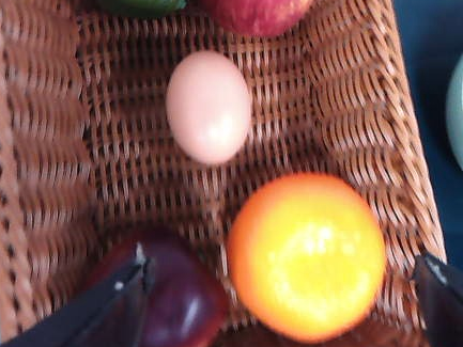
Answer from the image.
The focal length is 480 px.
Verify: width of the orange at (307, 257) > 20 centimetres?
No.

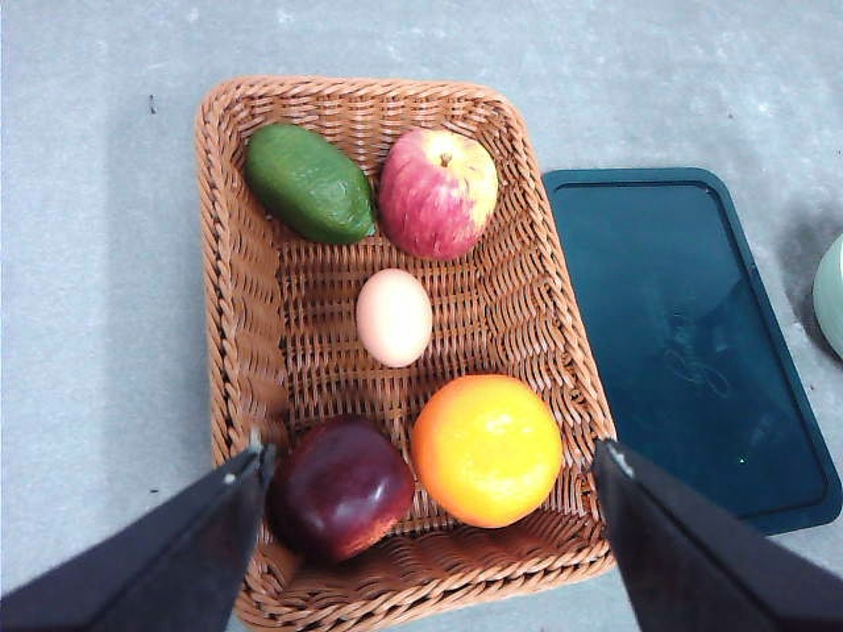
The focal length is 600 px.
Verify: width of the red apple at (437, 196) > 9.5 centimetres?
No.

